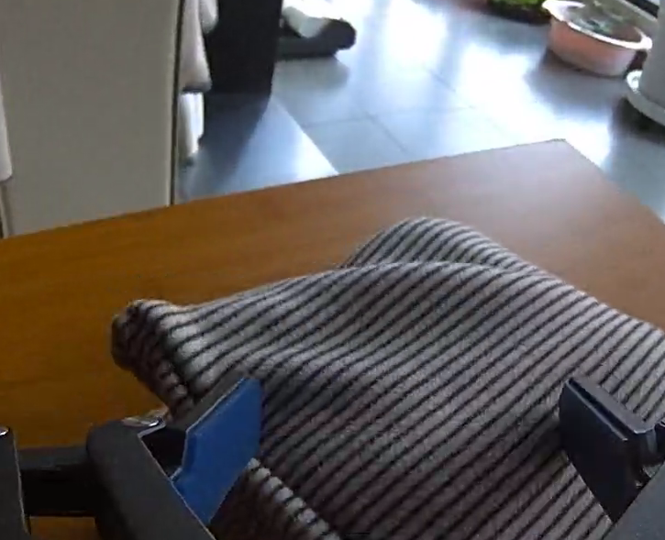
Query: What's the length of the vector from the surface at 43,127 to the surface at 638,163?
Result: approximately 141.8 centimetres
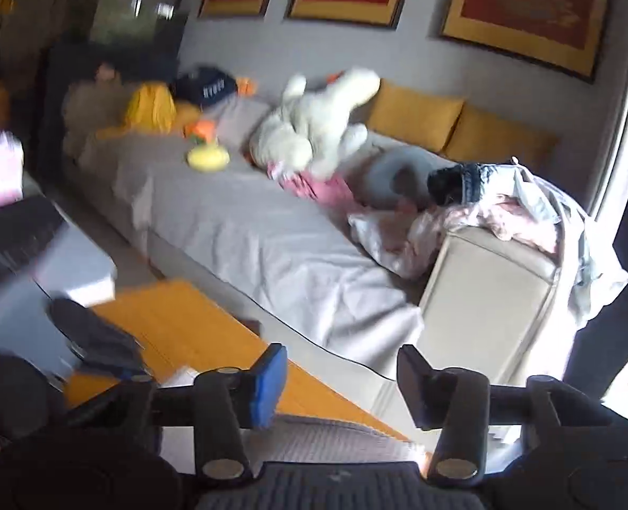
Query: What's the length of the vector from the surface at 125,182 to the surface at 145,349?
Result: approximately 130.0 centimetres
